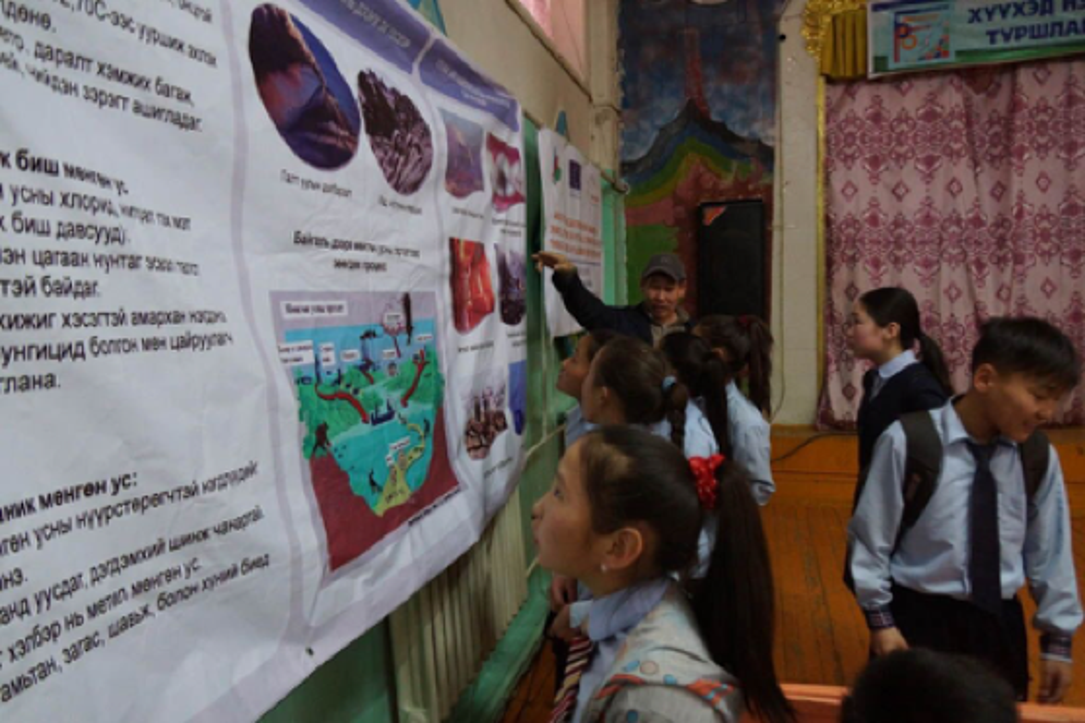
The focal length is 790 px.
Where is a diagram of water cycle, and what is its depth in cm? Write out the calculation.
Position in the image: (366, 409)
Endpoints: (352, 292), (380, 539)
Apparent span = √((380 − 352)² + (539 − 292)²) = 249 px
Real span ≈ 47.2 cm
Distance from the camera = focal length × real span / apparent span = 790 × 47.2 / 249 = 149.8 cm
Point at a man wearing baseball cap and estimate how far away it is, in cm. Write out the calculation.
Position in the image: (634, 317)
Endpoints: (537, 267), (687, 313)
Apparent span = √((687 − 537)² + (313 − 267)²) = 157 px
Real span ≈ 62.1 cm
Distance from the camera = focal length × real span / apparent span = 790 × 62.1 / 157 = 312.5 cm
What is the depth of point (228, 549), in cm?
115.5
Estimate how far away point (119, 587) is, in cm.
101.0
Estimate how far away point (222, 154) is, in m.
1.173
